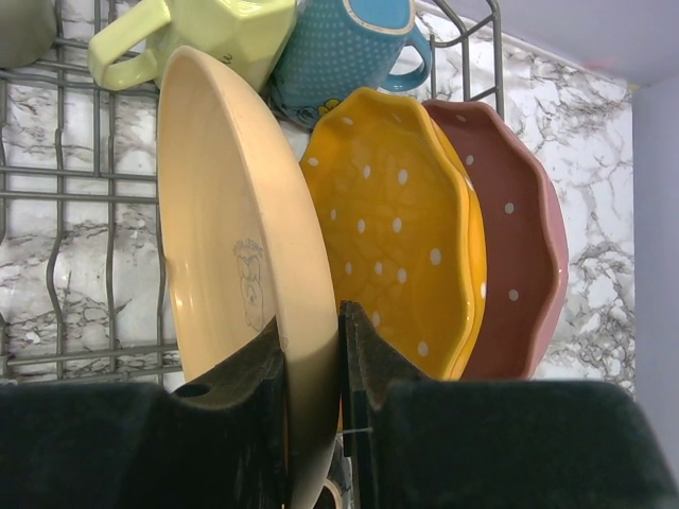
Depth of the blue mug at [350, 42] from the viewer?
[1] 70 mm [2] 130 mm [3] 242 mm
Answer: 3
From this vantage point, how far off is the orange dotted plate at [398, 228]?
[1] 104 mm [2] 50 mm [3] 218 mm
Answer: 3
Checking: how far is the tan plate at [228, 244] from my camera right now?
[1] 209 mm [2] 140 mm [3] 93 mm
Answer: 1
